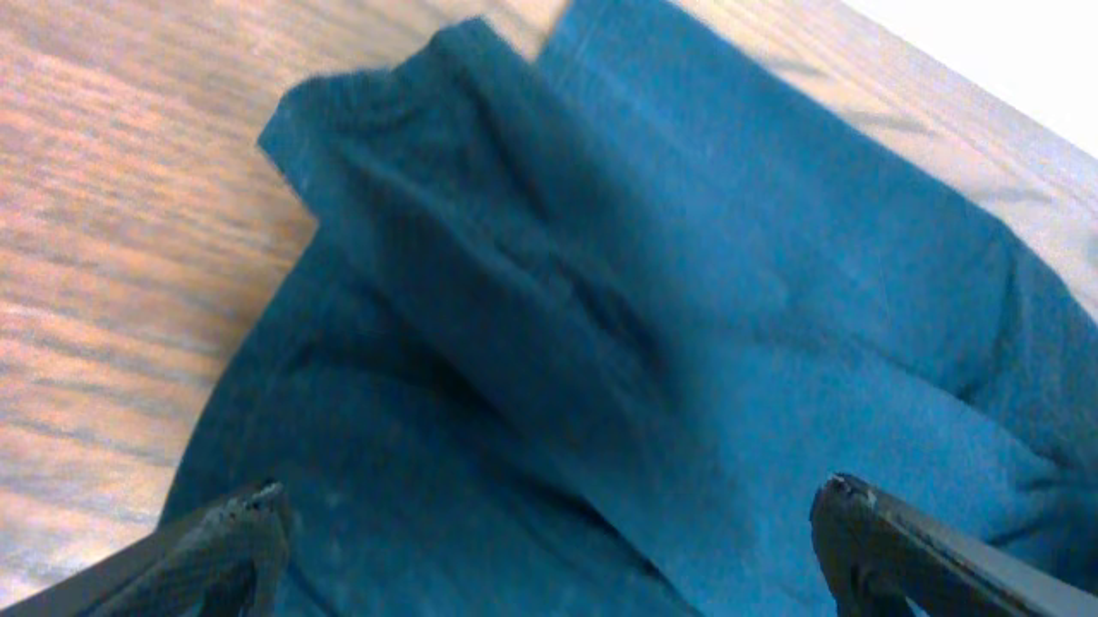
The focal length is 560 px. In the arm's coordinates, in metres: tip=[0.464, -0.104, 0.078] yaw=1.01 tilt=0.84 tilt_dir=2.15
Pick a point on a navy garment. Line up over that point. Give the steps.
Navy garment: at (642, 307)
Going straight down, the gripper lands at: (435, 490)
Gap right in the image ≈ 0.073 m
Gap up in the image ≈ 0.066 m
Image right, in the arm's axes = (cos(yaw), sin(yaw)) = (cos(1.01), sin(1.01)) = (0.532, 0.847)
Image up, in the arm's axes = (-sin(yaw), cos(yaw)) = (-0.847, 0.532)
Move = gap right × image right + gap up × image up = 0.073 × (0.532, 0.847) + 0.066 × (-0.847, 0.532) = (-0.017, 0.097) m
Goal = tip + move = (0.464, -0.104) + (-0.017, 0.097) = (0.447, -0.007) m
Distance to move = √((-0.017)² + 0.097²) = 0.098 m
Lined up before moving (within 0.02 m)? 0.098 ≥ 0.02, so no
